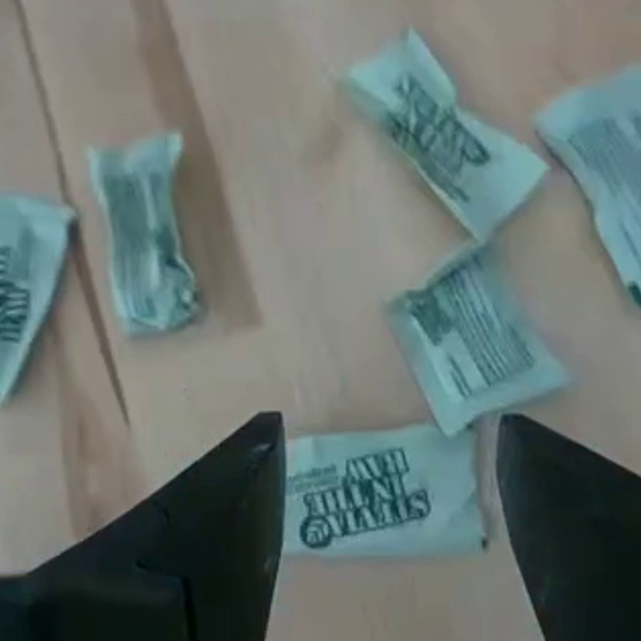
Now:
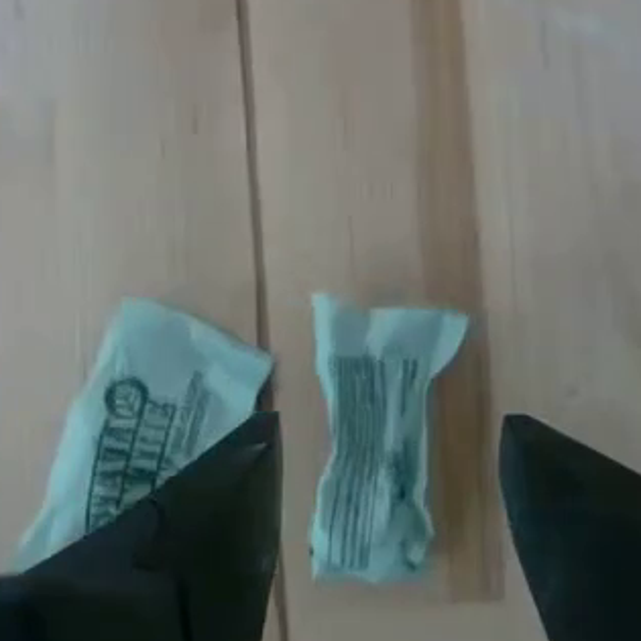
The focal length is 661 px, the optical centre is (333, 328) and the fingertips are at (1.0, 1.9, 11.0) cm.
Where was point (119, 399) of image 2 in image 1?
out of view
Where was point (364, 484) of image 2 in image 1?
[140, 255]
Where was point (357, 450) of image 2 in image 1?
[129, 234]
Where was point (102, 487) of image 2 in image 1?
out of view
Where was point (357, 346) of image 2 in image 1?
[117, 168]
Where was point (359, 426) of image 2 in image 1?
[128, 218]
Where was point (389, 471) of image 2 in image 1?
[154, 241]
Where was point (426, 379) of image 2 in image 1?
[166, 177]
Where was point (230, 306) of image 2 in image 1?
[40, 181]
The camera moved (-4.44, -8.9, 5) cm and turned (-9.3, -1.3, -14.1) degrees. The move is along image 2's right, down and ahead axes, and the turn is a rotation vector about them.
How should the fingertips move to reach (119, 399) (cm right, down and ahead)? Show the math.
Same point in image 1: out of view, so can't triangulate
Depth by eye ~ 13.1 cm
Right of the camera = (x - centre x) * depth / focal length = (119 - 333) * 13.1 / 661 = -4.2 cm
Down from the camera = (y - centre y) * depth / focal length = (399 - 328) * 13.1 / 661 = 1.4 cm
Offset = (right, down, depth) - fingertips = (-4.2, 1.4, 13.1) - (1.0, 1.9, 11.0) = (-5.2, -0.5, 2.1) cm
Between the fingers? no
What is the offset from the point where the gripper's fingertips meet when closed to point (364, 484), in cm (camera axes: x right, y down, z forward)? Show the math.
Same point in image 1: (140, 255)
Lens distortion: small
Corrected for the turn = (140, 255) rotated by (9.3, 1.3, 14.1) degrees = (187, 100)
Shift in y = 100 - 484 = -384 px
Pixels from centre = 100 - 328 = -228 px
Depth = (focal length * move down - pixels from centre * move ahead) / shift = (661 * (-8.9) - (-228) * 5) / (-384) = (-5882.9 - (-1140)) / (-384) = -4742.9 / (-384) = 12.4 cm
Right of the camera = (x - centre x) * depth / focal length = (364 - 333) * 12.4 / 661 = 0.6 cm
Down from the camera = (y - centre y) * depth / focal length = (484 - 328) * 12.4 / 661 = 2.9 cm
Offset = (right, down, depth) - fingertips = (0.6, 2.9, 12.4) - (1.0, 1.9, 11.0) = (-0.4, 1.0, 1.4) cm
Between the fingers? maybe
